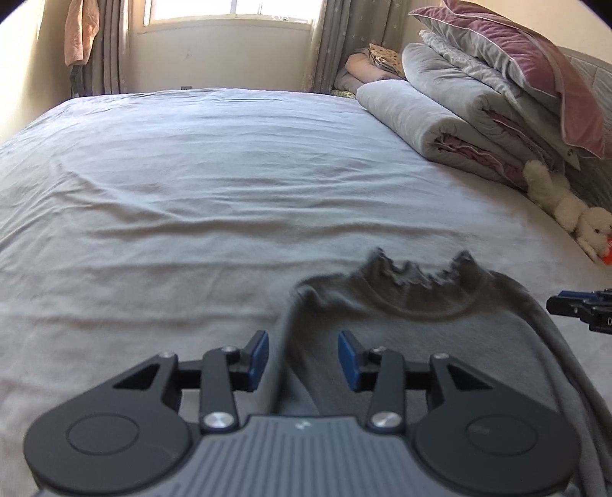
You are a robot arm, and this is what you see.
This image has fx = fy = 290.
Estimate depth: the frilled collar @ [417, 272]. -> 0.27 m
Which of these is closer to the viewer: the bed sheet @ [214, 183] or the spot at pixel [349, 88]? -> the bed sheet @ [214, 183]
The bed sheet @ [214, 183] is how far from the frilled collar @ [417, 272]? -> 0.28 m
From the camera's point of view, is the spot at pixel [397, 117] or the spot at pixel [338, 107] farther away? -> the spot at pixel [338, 107]
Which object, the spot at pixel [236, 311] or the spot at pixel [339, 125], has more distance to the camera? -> the spot at pixel [339, 125]
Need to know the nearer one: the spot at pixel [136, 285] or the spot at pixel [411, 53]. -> the spot at pixel [136, 285]
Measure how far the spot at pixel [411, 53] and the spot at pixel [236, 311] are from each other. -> 1.10 m
